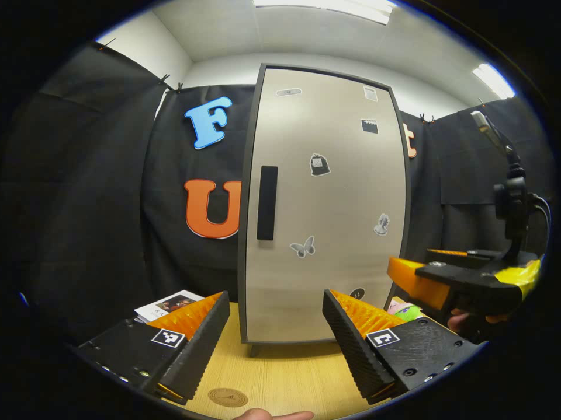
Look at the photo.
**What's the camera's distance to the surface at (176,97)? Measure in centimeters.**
Approximately 81.6 cm.

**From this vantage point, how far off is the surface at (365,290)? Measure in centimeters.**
Roughly 35.5 cm.

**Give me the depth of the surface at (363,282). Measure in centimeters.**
About 35.4 cm from the camera.

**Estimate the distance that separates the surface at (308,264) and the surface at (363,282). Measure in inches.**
Roughly 5.6 in.

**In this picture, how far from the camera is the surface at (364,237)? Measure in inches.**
Somewhere near 13.9 in.

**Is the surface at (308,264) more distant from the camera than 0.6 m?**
No.

